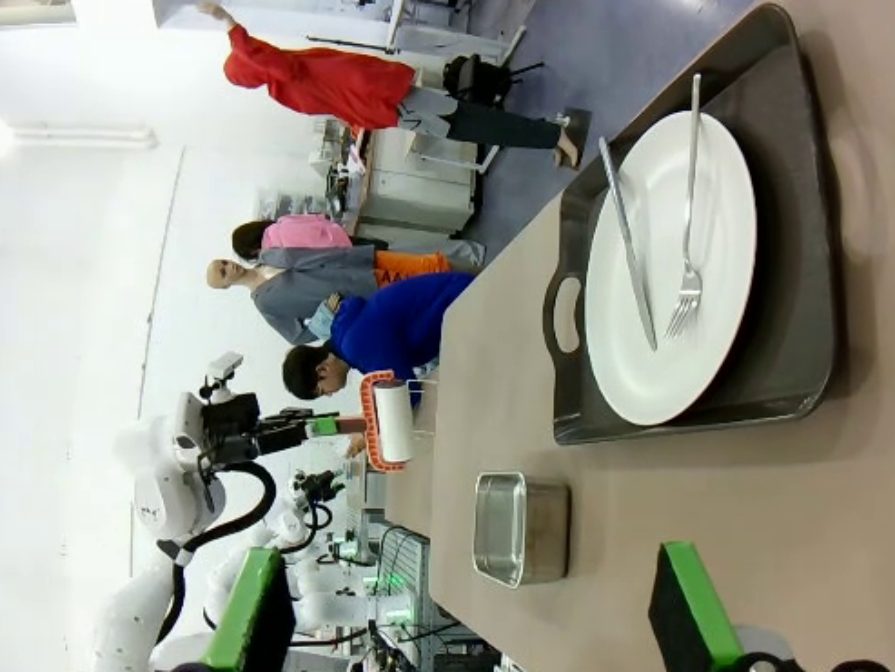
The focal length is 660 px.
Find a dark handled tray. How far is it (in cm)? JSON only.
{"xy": [776, 373], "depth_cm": 39.8}
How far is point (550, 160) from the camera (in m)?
3.360
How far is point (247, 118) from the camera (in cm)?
476.4
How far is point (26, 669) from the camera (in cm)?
391.7
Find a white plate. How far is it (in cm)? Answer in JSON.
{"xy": [650, 387], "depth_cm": 52.7}
